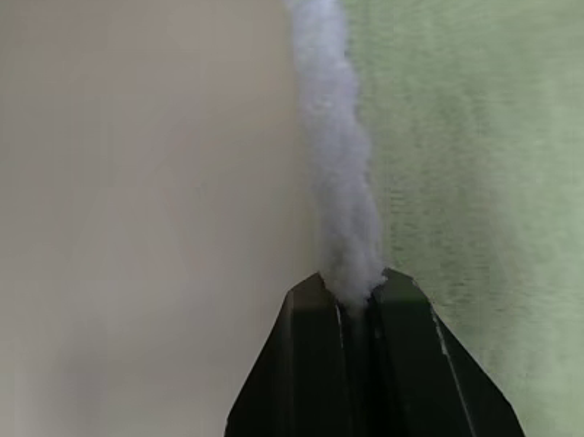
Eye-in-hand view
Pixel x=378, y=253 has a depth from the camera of 9.1 cm.
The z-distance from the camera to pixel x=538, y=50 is 12.3 cm.
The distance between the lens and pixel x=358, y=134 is 9.7 cm.
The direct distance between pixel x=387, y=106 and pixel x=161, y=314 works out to 5.4 cm.
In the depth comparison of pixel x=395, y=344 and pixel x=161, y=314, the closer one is pixel x=395, y=344.
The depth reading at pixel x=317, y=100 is 9.9 cm.
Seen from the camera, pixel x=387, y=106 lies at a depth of 10.0 cm.
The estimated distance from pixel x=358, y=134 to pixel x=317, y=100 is 0.9 cm.
